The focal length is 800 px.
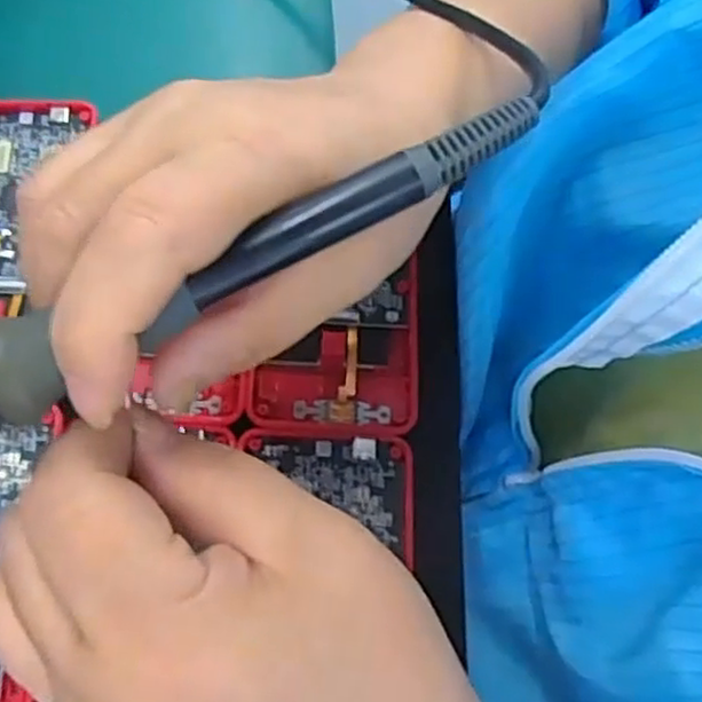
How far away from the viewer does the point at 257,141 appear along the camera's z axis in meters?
0.172

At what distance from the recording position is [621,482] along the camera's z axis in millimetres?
232

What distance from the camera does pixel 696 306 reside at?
0.191m

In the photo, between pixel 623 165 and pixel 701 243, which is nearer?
pixel 701 243

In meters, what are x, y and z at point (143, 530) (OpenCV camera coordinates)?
(-0.042, 0.035, 0.162)

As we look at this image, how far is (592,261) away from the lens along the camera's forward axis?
259 mm

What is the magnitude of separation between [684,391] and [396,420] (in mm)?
100

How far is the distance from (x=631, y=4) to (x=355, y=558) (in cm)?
20.8

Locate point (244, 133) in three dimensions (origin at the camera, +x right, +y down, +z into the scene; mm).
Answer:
(-24, -48, 172)

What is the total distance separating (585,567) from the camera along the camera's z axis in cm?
25.0

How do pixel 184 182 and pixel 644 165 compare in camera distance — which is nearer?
pixel 184 182

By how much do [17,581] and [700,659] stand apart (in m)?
0.160

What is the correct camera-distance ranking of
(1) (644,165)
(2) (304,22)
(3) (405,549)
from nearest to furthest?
(1) (644,165)
(3) (405,549)
(2) (304,22)

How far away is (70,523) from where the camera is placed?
0.518 feet

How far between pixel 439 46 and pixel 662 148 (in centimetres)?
7.2

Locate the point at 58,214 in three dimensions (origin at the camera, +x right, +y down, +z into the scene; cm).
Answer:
(-6.6, -3.0, 17.2)

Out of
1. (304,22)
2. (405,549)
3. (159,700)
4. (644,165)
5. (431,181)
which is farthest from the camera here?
(304,22)

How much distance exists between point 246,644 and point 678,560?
0.399ft

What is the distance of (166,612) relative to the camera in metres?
0.156

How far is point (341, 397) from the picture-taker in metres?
0.301

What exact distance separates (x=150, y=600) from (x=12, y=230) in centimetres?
20.1

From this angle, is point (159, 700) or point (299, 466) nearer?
point (159, 700)

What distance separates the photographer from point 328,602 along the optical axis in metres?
0.172
